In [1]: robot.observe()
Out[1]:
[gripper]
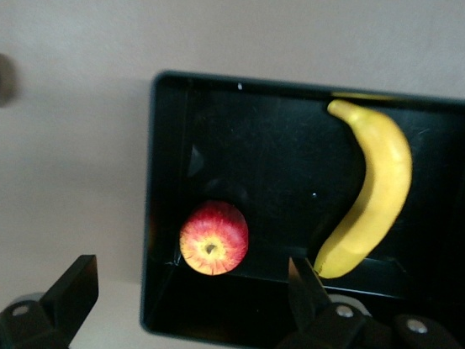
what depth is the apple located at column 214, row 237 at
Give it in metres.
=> around 0.313 m
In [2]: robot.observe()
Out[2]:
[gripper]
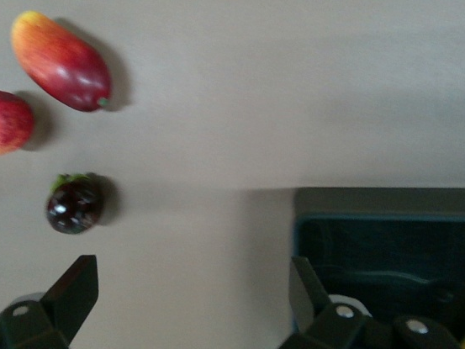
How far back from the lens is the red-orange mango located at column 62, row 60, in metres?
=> around 0.306 m
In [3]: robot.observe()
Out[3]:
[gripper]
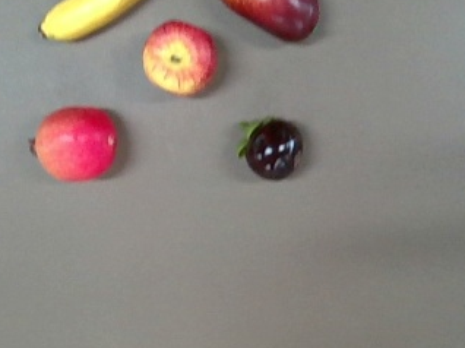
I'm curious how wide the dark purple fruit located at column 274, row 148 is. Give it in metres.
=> around 0.048 m
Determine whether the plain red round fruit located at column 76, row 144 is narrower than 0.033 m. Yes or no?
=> no
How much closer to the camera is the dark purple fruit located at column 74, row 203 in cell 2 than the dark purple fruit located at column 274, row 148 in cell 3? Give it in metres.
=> 0.206 m
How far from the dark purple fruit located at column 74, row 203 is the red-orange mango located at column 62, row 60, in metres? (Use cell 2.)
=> around 0.145 m
